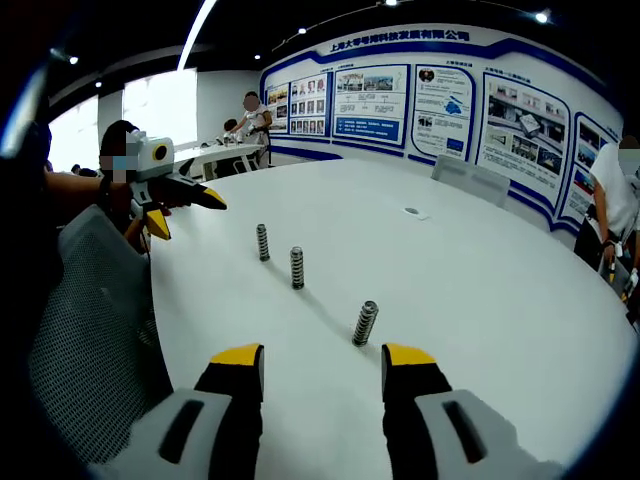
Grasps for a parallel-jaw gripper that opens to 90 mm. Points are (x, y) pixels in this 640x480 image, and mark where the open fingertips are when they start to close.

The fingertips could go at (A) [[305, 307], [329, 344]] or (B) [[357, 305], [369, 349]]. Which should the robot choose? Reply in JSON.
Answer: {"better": "B", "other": "misses"}

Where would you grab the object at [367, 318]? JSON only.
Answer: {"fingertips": [[356, 317], [374, 335]]}

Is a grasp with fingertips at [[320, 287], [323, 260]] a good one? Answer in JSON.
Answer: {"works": false, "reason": "misses"}

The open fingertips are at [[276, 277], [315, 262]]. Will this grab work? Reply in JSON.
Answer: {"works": true}

